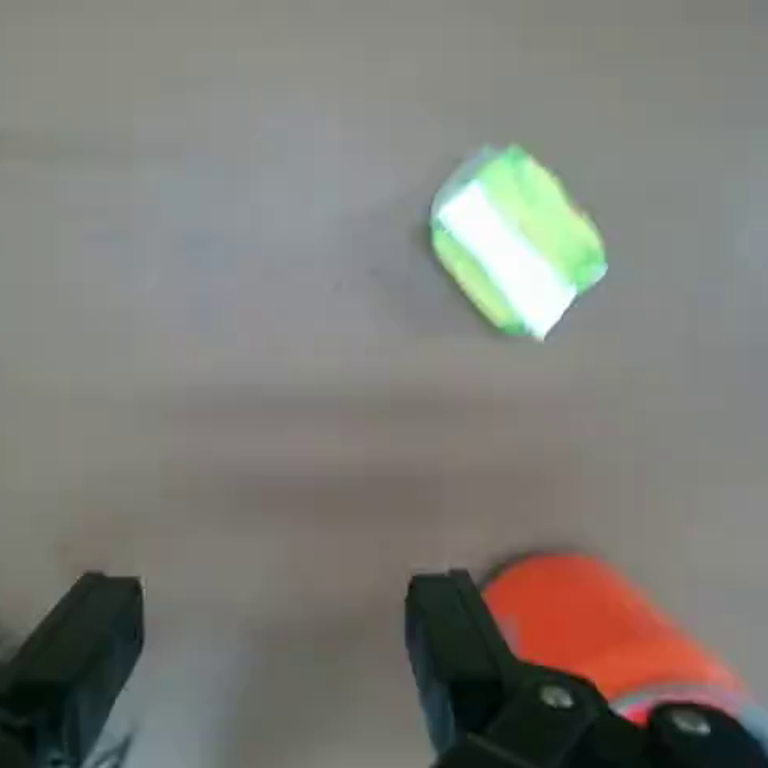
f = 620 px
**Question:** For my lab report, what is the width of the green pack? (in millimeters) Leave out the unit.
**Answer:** 146

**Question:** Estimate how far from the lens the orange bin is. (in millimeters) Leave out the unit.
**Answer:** 461

